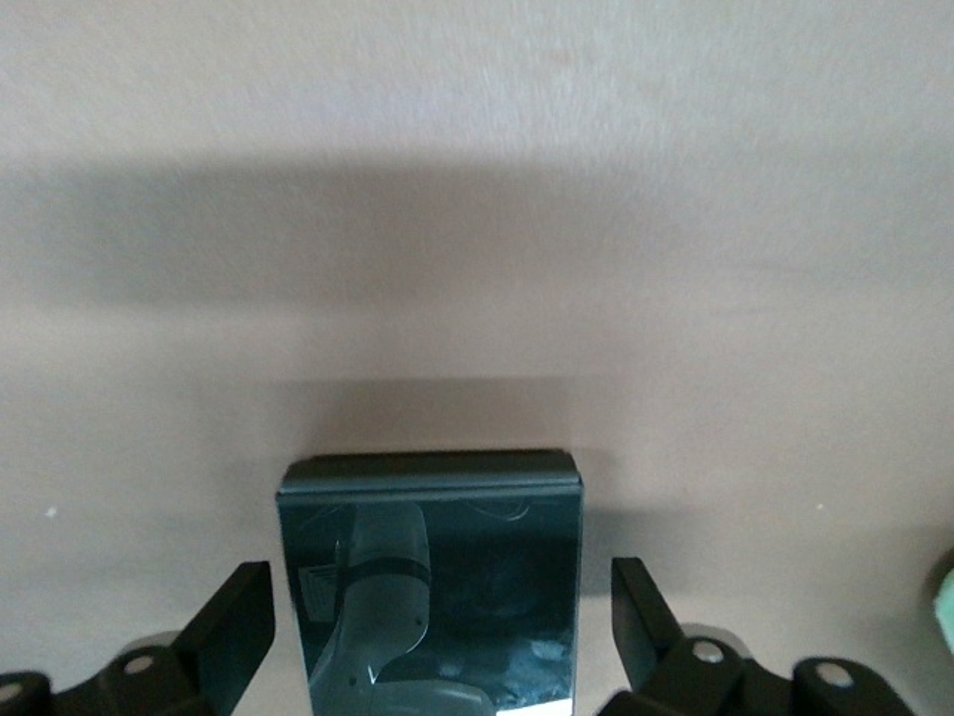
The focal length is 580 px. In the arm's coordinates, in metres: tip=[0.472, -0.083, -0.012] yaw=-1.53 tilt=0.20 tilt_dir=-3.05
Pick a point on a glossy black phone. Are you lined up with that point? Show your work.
Glossy black phone: at (428, 581)
Spot straight below the gripper: (442, 570)
Error right in the picture ~ -0.002 m
Error up in the picture ~ 0.015 m
Picture right, in the arm's axes = (cos(yaw), sin(yaw)) = (cos(-1.53), sin(-1.53)) = (0.041, -0.999)
Picture up, in the arm's axes = (-sin(yaw), cos(yaw)) = (0.999, 0.041)
Move = error right * picture right + error up * picture up = -0.002 * (0.041, -0.999) + 0.015 * (0.999, 0.041) = (0.015, 0.003) m
Target = tip + move = (0.472, -0.083) + (0.015, 0.003) = (0.487, -0.080) m
Distance to move = sqrt(0.015**2 + 0.003**2) = 0.015 m
Lined up (within 0.02 m)? 0.015 < 0.02, so yes
